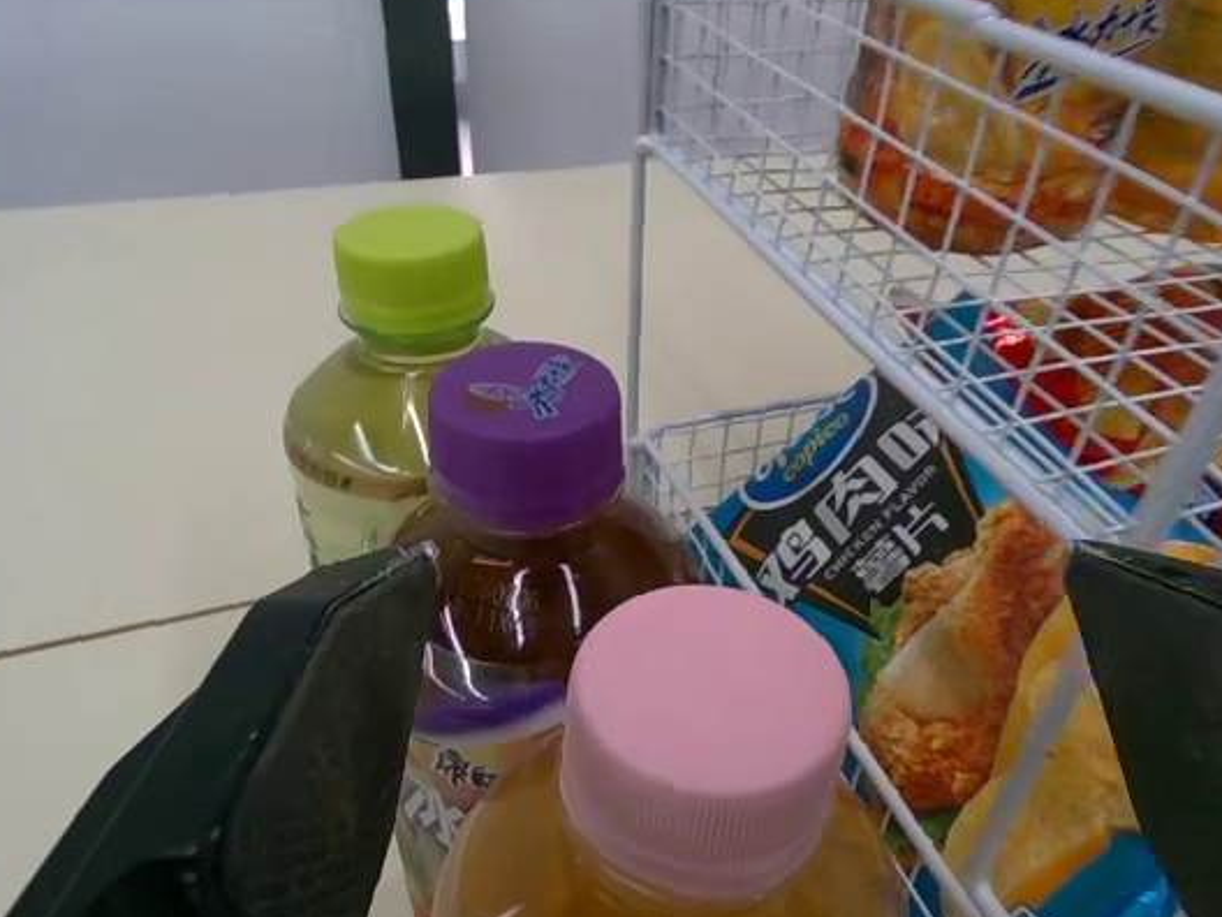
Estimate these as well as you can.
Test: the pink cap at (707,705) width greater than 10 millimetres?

yes

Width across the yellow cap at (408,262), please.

About 28 millimetres across.

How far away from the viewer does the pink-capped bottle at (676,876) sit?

I'd estimate 87 millimetres.

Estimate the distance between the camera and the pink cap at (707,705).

Estimated at 90 millimetres.

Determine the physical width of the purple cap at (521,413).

Somewhere near 27 millimetres.

